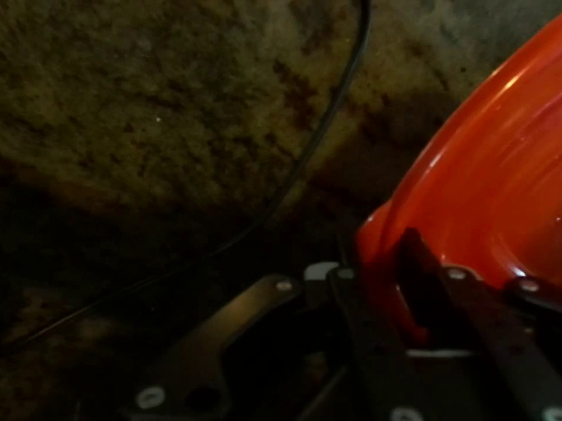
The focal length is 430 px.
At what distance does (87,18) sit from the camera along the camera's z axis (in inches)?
7.82

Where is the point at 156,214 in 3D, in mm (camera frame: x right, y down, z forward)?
(-70, 3, 246)

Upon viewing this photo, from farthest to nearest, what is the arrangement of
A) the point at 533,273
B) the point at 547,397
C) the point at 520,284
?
the point at 533,273, the point at 520,284, the point at 547,397

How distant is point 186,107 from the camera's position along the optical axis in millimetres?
226

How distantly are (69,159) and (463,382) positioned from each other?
20.7cm

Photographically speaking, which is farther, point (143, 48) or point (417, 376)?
point (143, 48)

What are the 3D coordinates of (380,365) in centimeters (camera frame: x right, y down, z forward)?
(1.9, 3.0, 8.2)

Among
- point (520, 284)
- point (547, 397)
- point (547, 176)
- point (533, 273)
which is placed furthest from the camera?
point (533, 273)

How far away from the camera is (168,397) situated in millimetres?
82

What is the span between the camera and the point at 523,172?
0.582 ft

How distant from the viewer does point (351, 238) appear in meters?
0.155

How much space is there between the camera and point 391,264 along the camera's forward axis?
0.158 m

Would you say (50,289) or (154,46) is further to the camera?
(50,289)

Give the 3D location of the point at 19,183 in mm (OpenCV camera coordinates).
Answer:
(-131, -14, 221)

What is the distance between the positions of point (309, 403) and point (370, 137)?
7.94 inches

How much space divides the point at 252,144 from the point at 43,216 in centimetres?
11.6

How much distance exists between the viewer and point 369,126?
25.7 centimetres

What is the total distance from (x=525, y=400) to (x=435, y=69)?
0.222 m

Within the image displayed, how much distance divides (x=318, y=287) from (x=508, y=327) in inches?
2.04

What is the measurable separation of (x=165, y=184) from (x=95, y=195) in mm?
36

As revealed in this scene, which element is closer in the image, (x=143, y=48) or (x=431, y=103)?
(x=143, y=48)

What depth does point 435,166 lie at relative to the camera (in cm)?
15.0

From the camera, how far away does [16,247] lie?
234 mm
